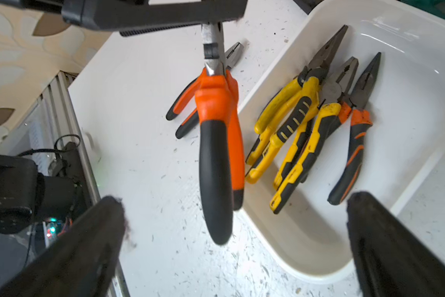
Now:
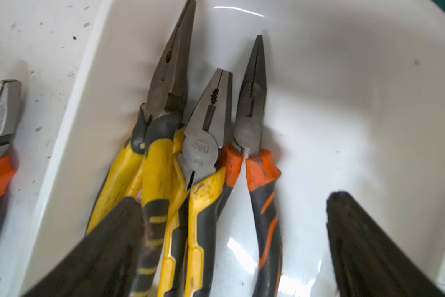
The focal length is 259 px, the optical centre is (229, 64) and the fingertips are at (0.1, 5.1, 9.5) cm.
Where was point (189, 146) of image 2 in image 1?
[326, 87]
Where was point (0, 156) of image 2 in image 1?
[223, 74]
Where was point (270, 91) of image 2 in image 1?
[377, 83]
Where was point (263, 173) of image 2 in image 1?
[362, 117]
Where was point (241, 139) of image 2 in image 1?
[353, 99]
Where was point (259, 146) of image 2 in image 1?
[363, 106]
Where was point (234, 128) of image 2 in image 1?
[351, 94]
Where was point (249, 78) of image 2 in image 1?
[367, 71]
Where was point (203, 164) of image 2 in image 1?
[331, 97]
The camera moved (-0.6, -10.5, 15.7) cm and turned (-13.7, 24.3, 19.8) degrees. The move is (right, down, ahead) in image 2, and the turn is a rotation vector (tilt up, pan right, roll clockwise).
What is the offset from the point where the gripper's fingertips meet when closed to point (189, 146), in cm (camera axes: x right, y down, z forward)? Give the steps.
Match in image 1: (326, 87)
Lens distortion: small
Without the rotation = (326, 87) rotated by (13.7, -24.3, -19.8) degrees = (206, 11)
Disparity in y = 11 - 146 = -135 px
Pixels from centre = 11 - 64 = -53 px
Depth = (focal length * move down - pixels from centre * move ahead) / disparity = (259 * (-10.5) - (-53) * 15.7) / (-135) = (-2719.5 - (-832.1)) / (-135) = -1887.4 / (-135) = 14.0 cm
Right of the camera: about -2.2 cm
Down from the camera: about 4.1 cm
Offset = (right, down, depth) - fingertips = (-2.2, 4.1, 14.0) - (0.1, 5.1, 9.5) = (-2.3, -1.0, 4.5) cm
Between the fingers? no
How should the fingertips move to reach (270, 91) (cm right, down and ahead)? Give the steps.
Match in image 1: (377, 83)
Lens distortion: small
Without the rotation = (377, 83) rotated by (13.7, -24.3, -19.8) degrees = (245, -6)
Disparity in y = -6 - 91 = -97 px
Pixels from centre = -6 - 64 = -70 px
Depth = (focal length * move down - pixels from centre * move ahead) / disparity = (259 * (-10.5) - (-70) * 15.7) / (-97) = (-2719.5 - (-1099)) / (-97) = -1620.5 / (-97) = 16.7 cm
Right of the camera = (x - centre x) * depth / focal length = (270 - 229) * 16.7 / 259 = 2.6 cm
Down from the camera = (y - centre y) * depth / focal length = (91 - 64) * 16.7 / 259 = 1.7 cm
Offset = (right, down, depth) - fingertips = (2.6, 1.7, 16.7) - (0.1, 5.1, 9.5) = (2.5, -3.4, 7.2) cm
Between the fingers? no
